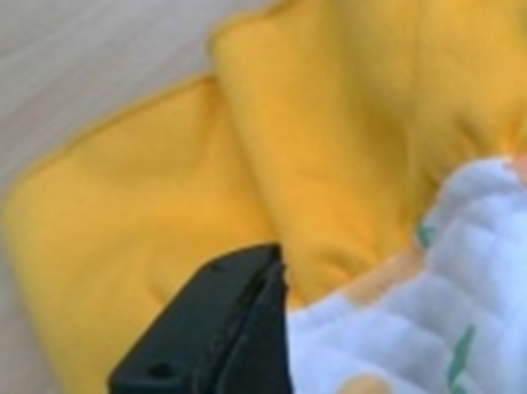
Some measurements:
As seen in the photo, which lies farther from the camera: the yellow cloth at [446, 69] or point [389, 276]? point [389, 276]
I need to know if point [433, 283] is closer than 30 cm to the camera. yes
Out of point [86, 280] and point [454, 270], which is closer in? point [454, 270]
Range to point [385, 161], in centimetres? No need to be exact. 16 cm
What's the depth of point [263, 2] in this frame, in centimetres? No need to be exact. 26 cm
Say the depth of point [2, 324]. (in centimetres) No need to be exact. 22 cm
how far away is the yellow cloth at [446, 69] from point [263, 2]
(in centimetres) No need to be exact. 14 cm
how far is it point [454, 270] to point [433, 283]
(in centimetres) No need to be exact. 1 cm
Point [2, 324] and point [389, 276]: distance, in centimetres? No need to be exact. 12 cm
